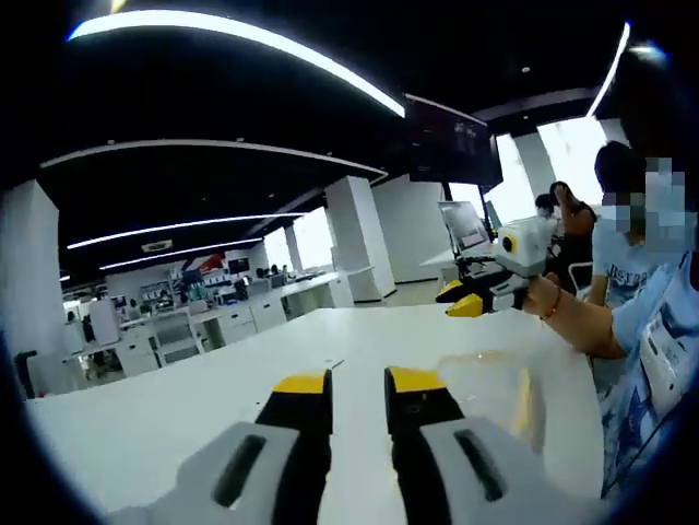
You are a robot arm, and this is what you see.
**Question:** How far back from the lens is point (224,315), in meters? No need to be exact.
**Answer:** Depth: 2.06 meters.

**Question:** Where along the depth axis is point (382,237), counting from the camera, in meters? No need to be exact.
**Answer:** I'd estimate 5.09 meters.

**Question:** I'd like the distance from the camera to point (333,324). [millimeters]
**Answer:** 977 millimeters or so.

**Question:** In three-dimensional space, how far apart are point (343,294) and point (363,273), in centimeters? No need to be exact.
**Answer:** Roughly 119 centimeters.

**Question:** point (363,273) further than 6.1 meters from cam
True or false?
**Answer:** false

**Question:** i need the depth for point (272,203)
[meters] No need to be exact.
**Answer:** 4.98 meters or so.

